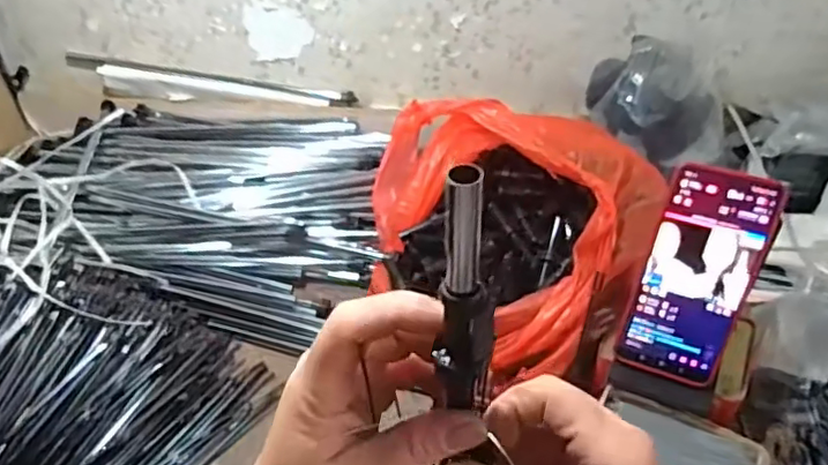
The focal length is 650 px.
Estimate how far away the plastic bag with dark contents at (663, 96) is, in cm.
72.1
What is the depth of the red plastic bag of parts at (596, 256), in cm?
61.5
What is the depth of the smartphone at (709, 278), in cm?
50.6
